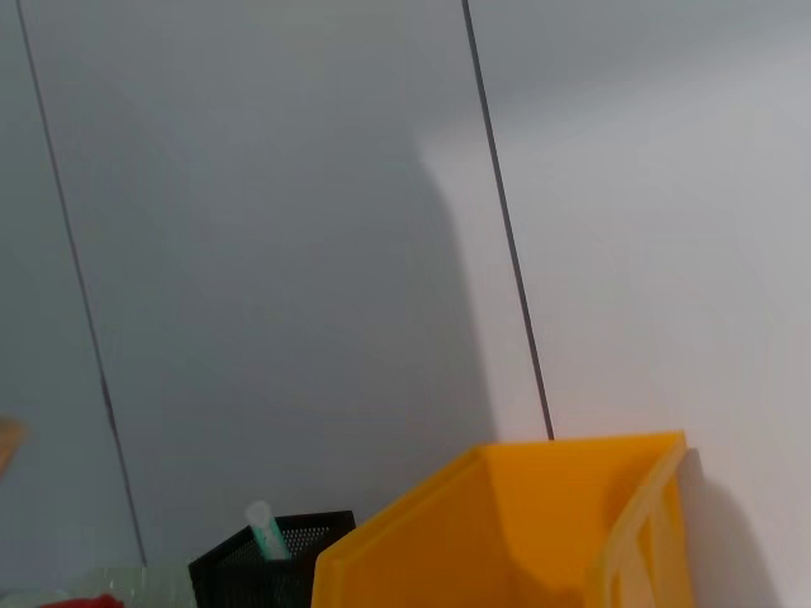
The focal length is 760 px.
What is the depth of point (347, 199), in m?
0.56
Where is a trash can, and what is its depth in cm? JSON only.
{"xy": [507, 533], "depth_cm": 51.6}
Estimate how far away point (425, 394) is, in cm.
55.9
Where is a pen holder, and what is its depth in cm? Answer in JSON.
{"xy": [273, 571], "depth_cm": 41.4}
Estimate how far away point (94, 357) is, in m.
0.69
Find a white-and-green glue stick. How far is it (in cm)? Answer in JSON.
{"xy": [268, 530], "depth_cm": 47.8}
